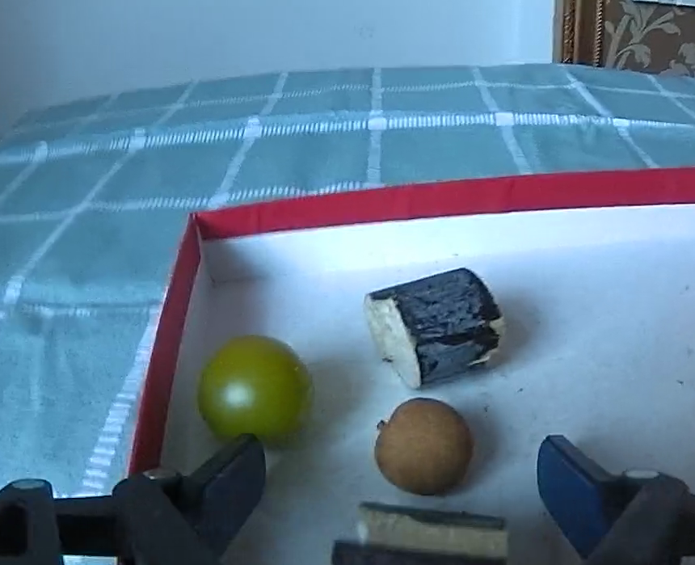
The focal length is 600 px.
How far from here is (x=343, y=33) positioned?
28.70 inches

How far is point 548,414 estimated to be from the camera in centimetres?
17.7

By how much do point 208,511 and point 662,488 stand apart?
3.28 inches

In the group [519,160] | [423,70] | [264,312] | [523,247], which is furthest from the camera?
[423,70]

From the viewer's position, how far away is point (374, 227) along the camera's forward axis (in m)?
0.25

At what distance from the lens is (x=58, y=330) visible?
0.774ft

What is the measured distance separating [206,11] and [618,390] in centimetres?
67.2

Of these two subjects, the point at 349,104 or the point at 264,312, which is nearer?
the point at 264,312

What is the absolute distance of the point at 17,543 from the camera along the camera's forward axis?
0.271 feet

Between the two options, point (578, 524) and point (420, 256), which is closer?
point (578, 524)

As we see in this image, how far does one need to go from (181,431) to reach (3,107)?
69.5cm

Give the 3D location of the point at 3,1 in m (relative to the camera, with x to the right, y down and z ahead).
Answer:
(-0.434, -0.347, 0.600)

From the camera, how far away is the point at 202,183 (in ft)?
1.14

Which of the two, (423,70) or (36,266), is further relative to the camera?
(423,70)

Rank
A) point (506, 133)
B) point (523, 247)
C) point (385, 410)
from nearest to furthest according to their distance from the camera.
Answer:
point (385, 410)
point (523, 247)
point (506, 133)

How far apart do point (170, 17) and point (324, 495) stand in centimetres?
67.5

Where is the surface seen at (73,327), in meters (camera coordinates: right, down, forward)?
(-0.117, 0.018, 0.238)

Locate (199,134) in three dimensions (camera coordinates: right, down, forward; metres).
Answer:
(-0.109, -0.108, 0.423)

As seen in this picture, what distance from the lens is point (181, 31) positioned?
68.3cm

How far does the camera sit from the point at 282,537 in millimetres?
148

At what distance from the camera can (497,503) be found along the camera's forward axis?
0.15 m

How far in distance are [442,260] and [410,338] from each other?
0.08 meters

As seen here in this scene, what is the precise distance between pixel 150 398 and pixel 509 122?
1.080 feet
